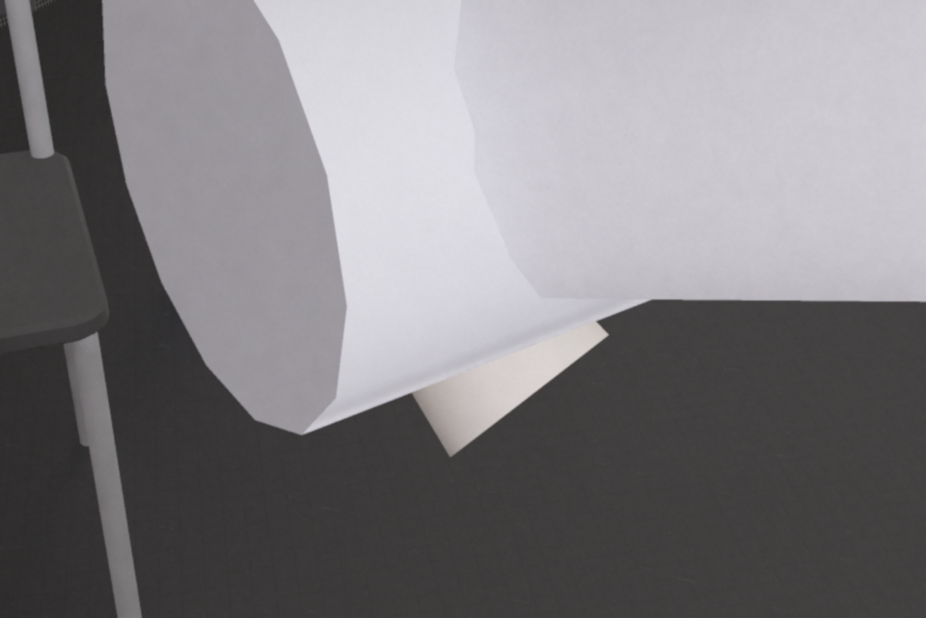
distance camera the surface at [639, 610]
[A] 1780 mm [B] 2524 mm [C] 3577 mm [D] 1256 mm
[A] 1780 mm
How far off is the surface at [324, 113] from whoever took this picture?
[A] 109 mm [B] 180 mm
[B] 180 mm
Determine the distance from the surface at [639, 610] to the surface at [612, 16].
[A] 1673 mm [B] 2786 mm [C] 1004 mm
[A] 1673 mm
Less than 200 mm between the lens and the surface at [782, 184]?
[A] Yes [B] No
[A] Yes
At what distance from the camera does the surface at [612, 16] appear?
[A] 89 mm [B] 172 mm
[B] 172 mm
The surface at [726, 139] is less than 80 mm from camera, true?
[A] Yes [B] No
[B] No
